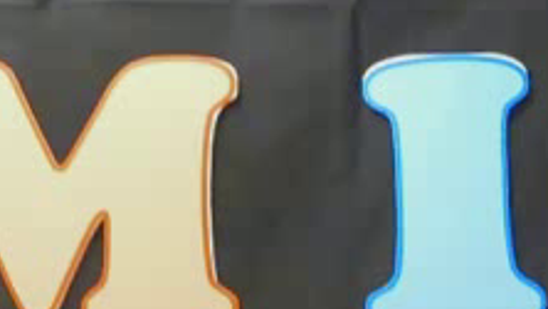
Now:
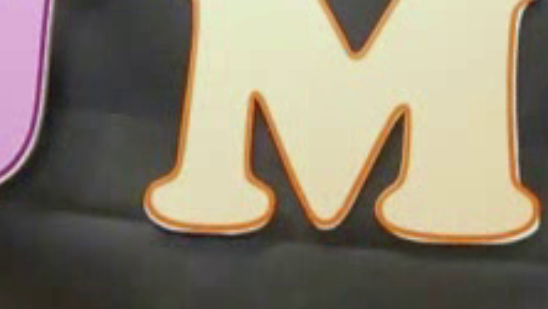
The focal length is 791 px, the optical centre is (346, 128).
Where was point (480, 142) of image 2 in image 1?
[176, 243]
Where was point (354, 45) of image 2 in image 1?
[58, 158]
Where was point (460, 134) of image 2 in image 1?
[157, 236]
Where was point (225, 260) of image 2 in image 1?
out of view
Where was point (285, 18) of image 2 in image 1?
out of view
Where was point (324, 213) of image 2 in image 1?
out of view
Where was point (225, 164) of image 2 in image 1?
out of view
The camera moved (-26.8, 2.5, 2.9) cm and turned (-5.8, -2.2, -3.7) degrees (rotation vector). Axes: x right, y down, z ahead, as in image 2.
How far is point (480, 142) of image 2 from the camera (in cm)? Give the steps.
Match in image 1: (176, 243)
Lens distortion: too large to triangulate
Depth by eye ≈ 73.1 cm
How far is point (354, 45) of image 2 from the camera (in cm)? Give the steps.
Match in image 1: (58, 158)
Lens distortion: too large to triangulate
Depth by eye ≈ 74.1 cm
